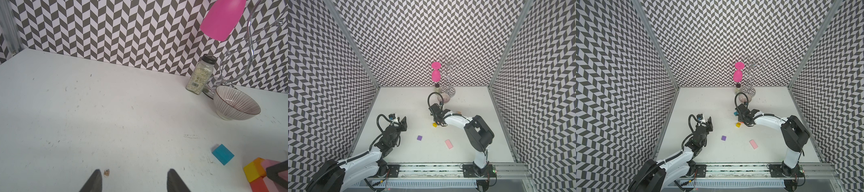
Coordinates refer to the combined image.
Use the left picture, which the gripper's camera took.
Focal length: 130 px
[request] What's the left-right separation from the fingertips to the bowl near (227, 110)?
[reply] Right by 0.250 metres.
